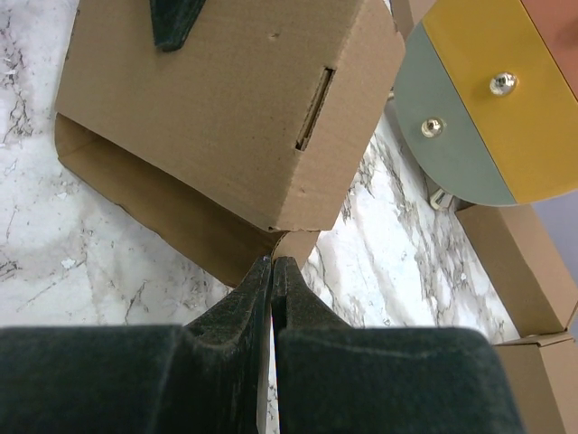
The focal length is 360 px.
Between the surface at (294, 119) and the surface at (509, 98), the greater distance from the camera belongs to the surface at (509, 98).
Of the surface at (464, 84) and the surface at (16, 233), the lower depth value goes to the surface at (16, 233).
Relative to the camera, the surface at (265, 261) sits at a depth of 13 centimetres.
